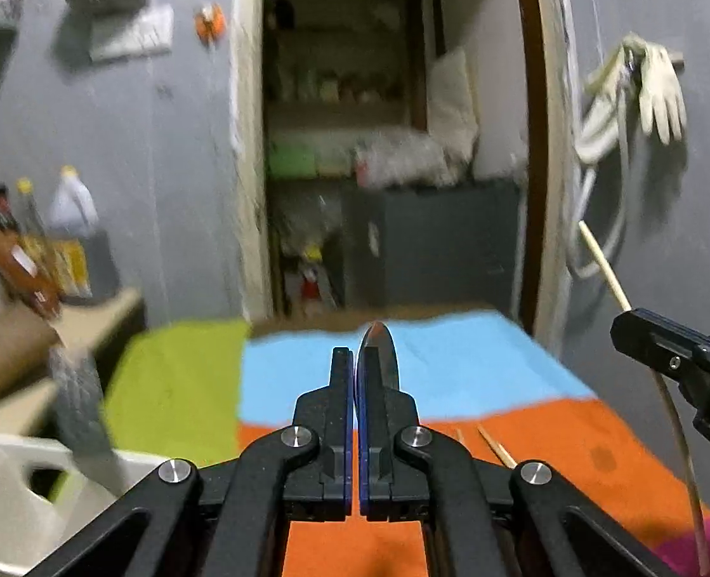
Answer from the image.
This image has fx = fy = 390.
The surface at (x=384, y=157) vs the surface at (x=63, y=36): how much deeper into the scene is the first?
Options: 53.5 centimetres | 75.4 centimetres
75.4 centimetres
Please tell me the depth of the surface at (x=361, y=225) as seen from the camera.
Options: 80.5 centimetres | 48.2 centimetres | 134.5 centimetres
134.5 centimetres
Which of the two, the surface at (x=407, y=11) or the surface at (x=99, y=466), is further from the camera?
Options: the surface at (x=99, y=466) | the surface at (x=407, y=11)
the surface at (x=407, y=11)
Which object, the surface at (x=111, y=73) or the surface at (x=174, y=552), has more distance to the camera?
Options: the surface at (x=111, y=73) | the surface at (x=174, y=552)
the surface at (x=111, y=73)
